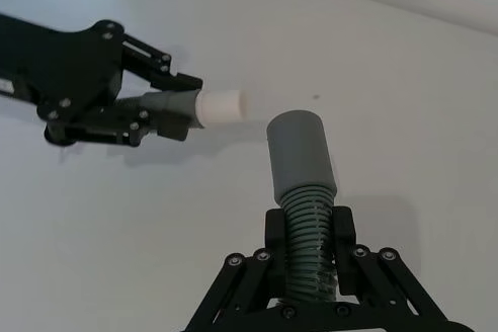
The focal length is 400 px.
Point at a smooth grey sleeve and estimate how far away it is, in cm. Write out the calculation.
Location: (302, 154)
Edges: (270, 159), (328, 152)
Span in pixels = sqrt((328 - 270)^2 + (159 - 152)^2) = 58 px
Actual span ≈ 2.6 cm
Distance = focal length * actual span / span in pixels = 400 * 2.6 / 58 = 17.9 cm
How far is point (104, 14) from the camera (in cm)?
50.2
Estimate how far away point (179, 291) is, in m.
0.246
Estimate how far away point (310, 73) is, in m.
0.383
